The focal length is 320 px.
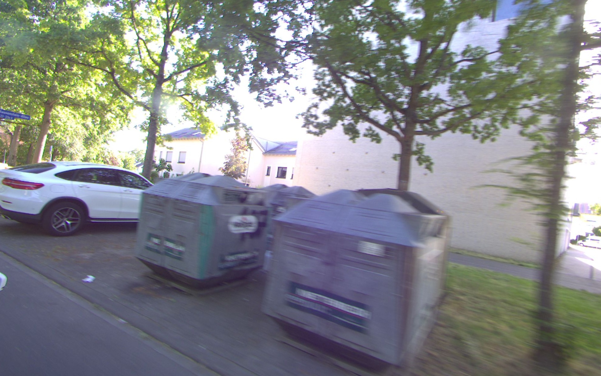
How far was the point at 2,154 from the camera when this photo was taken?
51383 millimetres

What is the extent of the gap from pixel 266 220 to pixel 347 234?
8.28 ft

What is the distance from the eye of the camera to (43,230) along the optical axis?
279 inches

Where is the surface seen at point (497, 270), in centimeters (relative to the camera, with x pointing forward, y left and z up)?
(1043, -660, -264)

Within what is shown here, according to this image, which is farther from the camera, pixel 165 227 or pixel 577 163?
pixel 165 227

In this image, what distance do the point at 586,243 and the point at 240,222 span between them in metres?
87.0

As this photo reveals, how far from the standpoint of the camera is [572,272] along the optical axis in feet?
41.8

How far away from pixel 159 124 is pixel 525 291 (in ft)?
47.3

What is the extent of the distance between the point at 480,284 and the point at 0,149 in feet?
228

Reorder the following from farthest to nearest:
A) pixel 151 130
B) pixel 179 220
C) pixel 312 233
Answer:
pixel 151 130
pixel 179 220
pixel 312 233

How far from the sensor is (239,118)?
16087 millimetres

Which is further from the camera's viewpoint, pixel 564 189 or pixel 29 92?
pixel 29 92

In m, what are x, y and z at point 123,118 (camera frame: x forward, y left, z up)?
(22.57, 12.56, 4.70)

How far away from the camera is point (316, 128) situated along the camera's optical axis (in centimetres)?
1121

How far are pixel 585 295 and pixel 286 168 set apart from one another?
35.9 meters

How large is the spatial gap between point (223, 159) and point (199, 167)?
327cm

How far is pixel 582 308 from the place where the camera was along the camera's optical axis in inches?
223

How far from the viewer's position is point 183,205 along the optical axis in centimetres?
430

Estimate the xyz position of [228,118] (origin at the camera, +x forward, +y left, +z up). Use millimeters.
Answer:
(15347, 3460, 3209)

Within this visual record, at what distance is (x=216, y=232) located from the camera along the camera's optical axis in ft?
13.9

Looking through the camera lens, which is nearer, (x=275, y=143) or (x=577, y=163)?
(x=577, y=163)

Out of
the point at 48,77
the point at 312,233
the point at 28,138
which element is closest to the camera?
the point at 312,233

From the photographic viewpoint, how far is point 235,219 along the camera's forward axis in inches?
179
